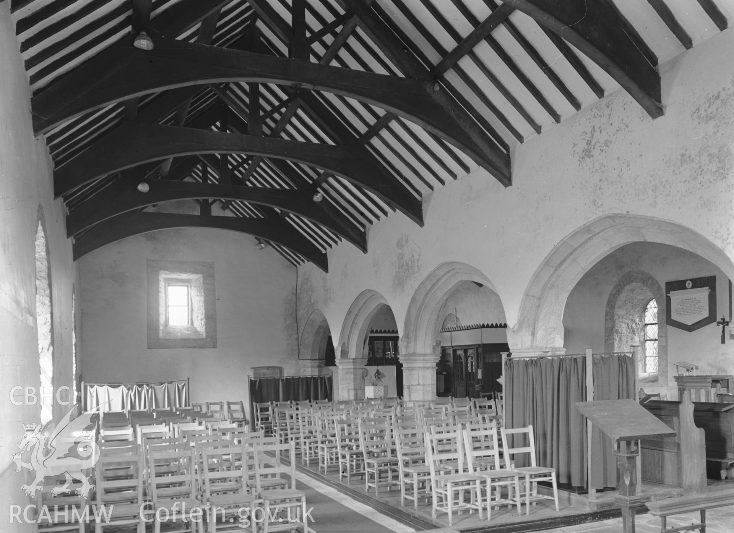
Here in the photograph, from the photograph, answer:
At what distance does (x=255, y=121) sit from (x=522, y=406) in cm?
598

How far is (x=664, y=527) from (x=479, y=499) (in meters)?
2.03

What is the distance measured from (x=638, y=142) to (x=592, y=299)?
23.6 ft

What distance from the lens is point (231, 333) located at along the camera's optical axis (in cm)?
1800

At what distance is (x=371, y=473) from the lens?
9109 mm

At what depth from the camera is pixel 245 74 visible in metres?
7.61

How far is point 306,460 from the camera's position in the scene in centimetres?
1053

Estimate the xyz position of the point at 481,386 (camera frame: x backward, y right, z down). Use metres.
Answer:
(-16.70, 2.94, 3.08)

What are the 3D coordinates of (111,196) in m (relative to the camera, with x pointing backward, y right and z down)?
(-12.32, -4.85, -1.32)

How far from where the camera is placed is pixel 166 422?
9.91 meters

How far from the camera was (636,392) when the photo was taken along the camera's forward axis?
745 centimetres

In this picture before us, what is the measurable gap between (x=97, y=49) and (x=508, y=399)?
22.4 feet

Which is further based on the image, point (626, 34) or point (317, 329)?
point (317, 329)

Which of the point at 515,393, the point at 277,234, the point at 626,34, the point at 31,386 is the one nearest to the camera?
the point at 31,386

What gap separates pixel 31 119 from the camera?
6.80 metres

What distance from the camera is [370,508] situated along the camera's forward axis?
24.6ft

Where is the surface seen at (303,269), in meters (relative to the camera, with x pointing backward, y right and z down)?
(-18.56, -1.82, 0.08)

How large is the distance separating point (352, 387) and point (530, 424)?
8.21m

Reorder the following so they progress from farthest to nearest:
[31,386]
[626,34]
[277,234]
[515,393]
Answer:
[277,234] > [515,393] > [626,34] > [31,386]

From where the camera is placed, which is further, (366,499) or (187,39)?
(187,39)

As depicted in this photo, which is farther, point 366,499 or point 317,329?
point 317,329

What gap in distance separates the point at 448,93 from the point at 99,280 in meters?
11.2

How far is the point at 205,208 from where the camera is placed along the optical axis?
53.3ft
